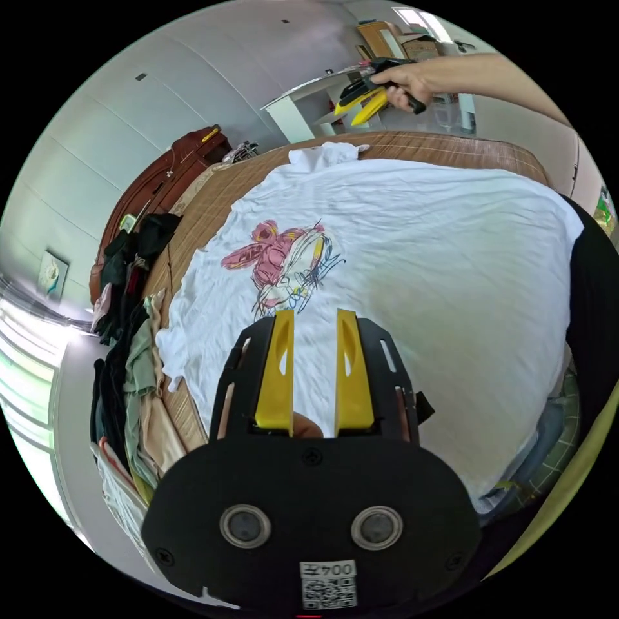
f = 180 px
What's the depth of point (462, 251) in this frame (inches)? Digits only.

7.0

Roughly how far is point (404, 436) from point (309, 317) in the actual scene (inches)? Digits only.

8.8

i need the depth for point (309, 317)
Measure in inches. Digits only.

10.7

